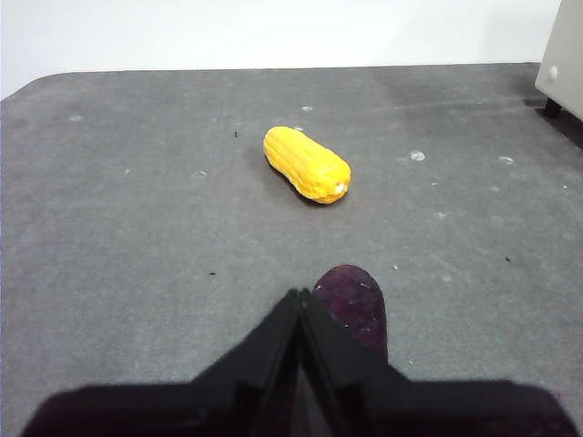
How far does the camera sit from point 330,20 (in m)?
0.687

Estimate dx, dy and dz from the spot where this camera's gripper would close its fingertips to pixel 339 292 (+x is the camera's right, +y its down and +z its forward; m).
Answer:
(0.022, 0.011, 0.105)

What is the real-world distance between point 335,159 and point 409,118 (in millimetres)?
218

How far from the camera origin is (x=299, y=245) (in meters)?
0.328

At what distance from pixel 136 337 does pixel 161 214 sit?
0.134m

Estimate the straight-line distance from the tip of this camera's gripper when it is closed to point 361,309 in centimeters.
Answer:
10.2

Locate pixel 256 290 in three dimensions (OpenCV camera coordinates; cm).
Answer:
(-2.9, 5.0, 28.8)

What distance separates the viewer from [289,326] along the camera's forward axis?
103 millimetres

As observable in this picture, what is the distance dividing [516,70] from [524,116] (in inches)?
8.40

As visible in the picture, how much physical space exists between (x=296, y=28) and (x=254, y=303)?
0.556m

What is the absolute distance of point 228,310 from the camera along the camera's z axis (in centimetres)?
27.4

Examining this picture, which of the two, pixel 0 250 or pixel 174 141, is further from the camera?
pixel 174 141

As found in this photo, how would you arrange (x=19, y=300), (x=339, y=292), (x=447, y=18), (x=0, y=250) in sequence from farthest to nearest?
(x=447, y=18), (x=0, y=250), (x=19, y=300), (x=339, y=292)

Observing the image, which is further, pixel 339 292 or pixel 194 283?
pixel 194 283

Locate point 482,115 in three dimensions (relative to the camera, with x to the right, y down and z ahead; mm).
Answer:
(240, -136, 543)

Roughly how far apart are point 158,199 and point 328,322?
314 millimetres

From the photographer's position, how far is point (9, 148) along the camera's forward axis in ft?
1.547

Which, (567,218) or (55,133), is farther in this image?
(55,133)

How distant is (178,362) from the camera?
24.2cm

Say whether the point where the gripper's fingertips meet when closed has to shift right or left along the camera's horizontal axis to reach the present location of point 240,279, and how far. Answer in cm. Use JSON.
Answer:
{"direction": "left", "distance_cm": 4.2}

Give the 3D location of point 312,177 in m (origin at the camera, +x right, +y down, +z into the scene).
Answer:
(0.013, -0.035, 0.353)

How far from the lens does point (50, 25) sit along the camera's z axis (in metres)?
0.655

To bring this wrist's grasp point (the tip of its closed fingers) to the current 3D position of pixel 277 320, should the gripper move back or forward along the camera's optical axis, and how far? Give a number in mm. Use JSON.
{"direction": "back", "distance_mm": 17}

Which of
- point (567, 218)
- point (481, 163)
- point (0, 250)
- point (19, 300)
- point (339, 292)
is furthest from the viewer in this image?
point (481, 163)

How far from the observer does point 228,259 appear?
315 millimetres

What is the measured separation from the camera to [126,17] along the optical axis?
2.163ft

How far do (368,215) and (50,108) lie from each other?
0.477 meters
